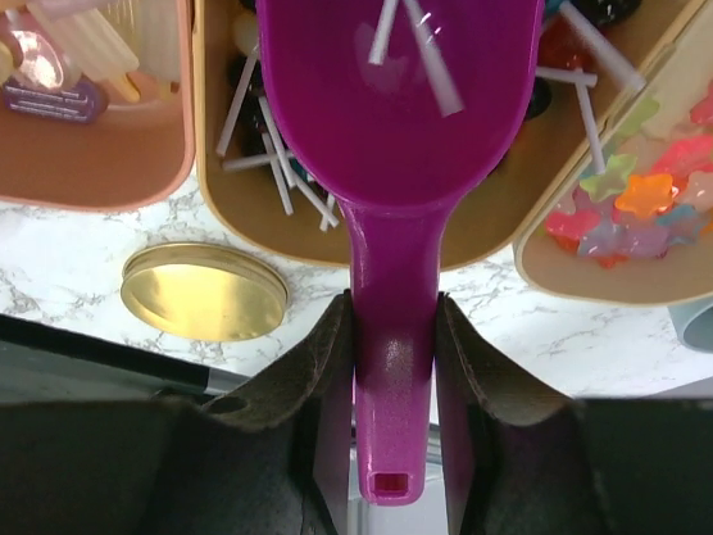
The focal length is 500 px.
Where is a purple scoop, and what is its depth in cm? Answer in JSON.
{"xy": [363, 123], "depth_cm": 11.5}
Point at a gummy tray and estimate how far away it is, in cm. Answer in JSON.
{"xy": [703, 268], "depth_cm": 20.5}
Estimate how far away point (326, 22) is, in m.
0.109
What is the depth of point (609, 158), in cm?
17.7
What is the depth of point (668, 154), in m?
0.185
